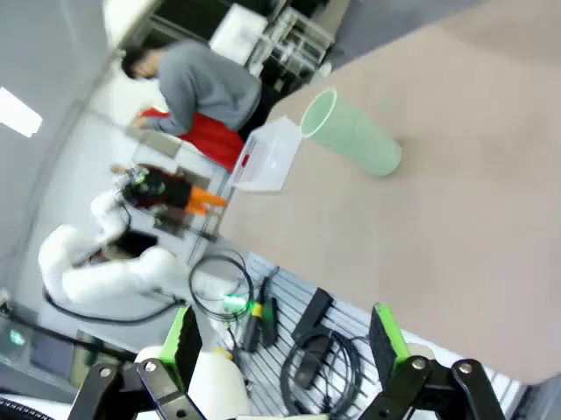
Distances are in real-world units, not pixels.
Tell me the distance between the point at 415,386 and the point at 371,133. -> 16.9 inches.
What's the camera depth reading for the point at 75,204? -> 140.8 inches.
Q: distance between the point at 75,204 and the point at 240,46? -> 112.6 inches.
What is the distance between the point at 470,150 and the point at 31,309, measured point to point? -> 196.7 inches.
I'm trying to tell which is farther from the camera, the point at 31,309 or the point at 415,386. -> The point at 31,309.
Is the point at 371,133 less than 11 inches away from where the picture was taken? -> No.
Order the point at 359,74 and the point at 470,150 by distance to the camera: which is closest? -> The point at 470,150.
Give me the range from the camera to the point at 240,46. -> 114.4 inches.
